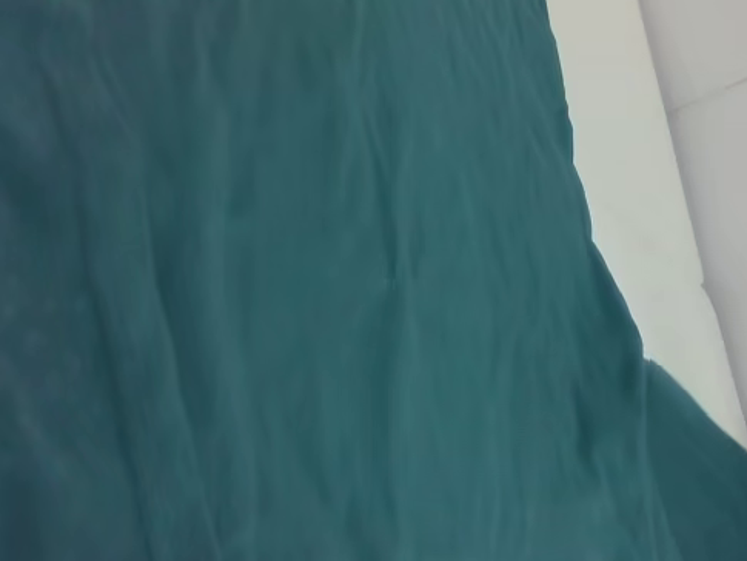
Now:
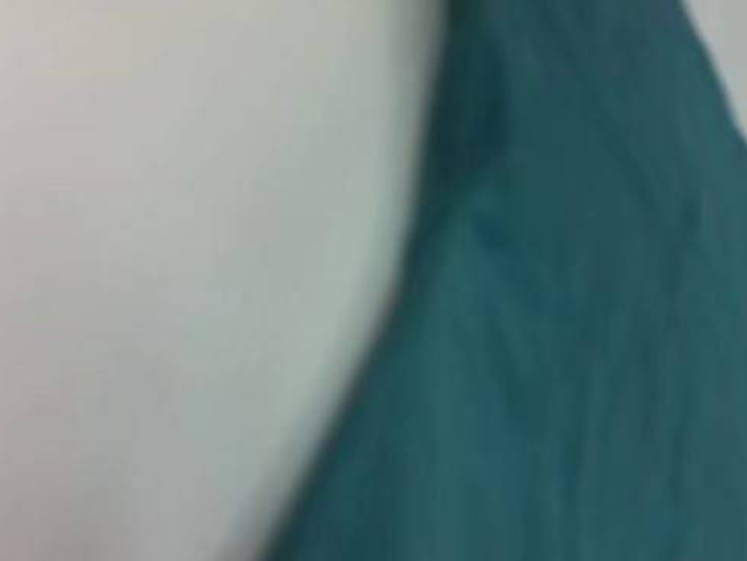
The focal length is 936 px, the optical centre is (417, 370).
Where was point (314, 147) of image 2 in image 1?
out of view
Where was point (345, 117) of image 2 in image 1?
out of view
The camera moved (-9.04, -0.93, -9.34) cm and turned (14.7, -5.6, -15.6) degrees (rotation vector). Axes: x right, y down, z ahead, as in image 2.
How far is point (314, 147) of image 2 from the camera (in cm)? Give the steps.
Match in image 1: out of view, so can't triangulate
Depth ≈ 28.6 cm
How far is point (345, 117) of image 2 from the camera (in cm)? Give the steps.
Match in image 1: out of view, so can't triangulate
Depth ≈ 30.5 cm
